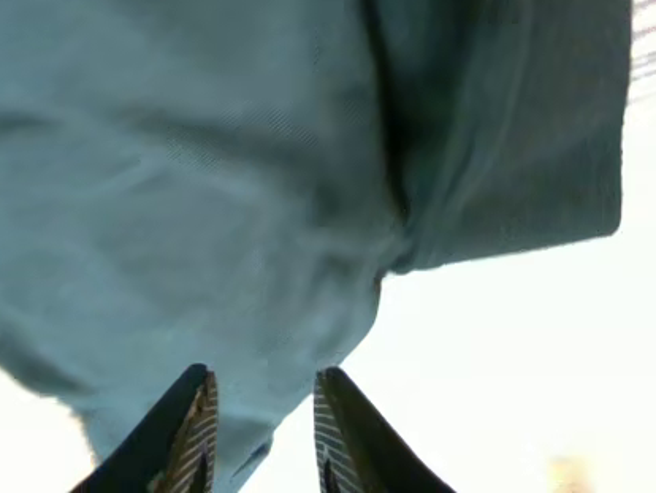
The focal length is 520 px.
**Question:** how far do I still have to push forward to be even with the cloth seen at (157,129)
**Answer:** About 11.4 cm

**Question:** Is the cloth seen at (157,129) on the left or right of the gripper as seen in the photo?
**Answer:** Left

